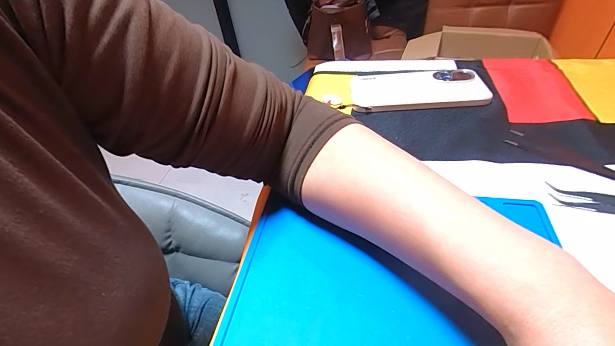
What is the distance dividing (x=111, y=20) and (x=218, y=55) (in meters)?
0.062

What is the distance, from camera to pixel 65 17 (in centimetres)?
13.4

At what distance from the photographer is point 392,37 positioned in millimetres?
1323

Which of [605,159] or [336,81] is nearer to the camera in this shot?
[605,159]

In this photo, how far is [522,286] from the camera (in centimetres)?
13.9

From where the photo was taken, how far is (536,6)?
0.967 m

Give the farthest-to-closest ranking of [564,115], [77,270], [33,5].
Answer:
[564,115]
[77,270]
[33,5]

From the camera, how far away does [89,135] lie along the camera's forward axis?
6.60 inches

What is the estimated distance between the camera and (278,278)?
0.748 ft

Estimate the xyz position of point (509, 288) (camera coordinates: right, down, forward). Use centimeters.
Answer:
(9.2, 5.2, 14.1)

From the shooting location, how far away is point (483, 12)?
101.4cm

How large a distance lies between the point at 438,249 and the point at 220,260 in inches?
15.99

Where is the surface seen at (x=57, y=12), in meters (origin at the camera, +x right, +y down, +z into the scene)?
(-0.106, -0.068, 0.132)

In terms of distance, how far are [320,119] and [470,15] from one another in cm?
108.6

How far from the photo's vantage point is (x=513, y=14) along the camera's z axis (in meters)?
1.012

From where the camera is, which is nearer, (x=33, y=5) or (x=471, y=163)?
(x=33, y=5)

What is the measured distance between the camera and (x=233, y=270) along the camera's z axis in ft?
1.630

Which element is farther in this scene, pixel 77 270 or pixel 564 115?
pixel 564 115

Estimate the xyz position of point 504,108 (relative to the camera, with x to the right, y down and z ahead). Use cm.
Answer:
(22.5, -7.3, 35.3)

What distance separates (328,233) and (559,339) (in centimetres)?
15.5

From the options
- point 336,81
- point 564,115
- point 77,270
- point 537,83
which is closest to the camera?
point 77,270

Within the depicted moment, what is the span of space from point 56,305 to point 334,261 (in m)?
0.164

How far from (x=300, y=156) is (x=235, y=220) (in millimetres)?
311
